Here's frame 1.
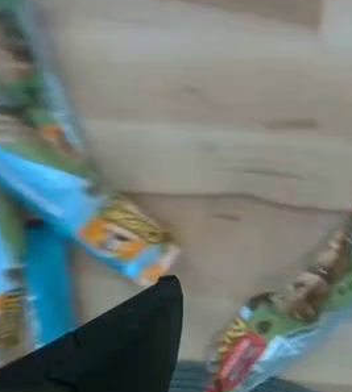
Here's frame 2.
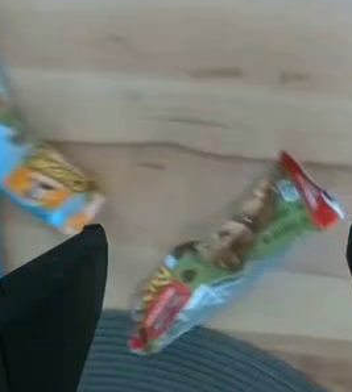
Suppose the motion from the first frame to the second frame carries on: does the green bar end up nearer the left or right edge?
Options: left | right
left
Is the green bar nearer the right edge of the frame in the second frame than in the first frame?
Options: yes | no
no
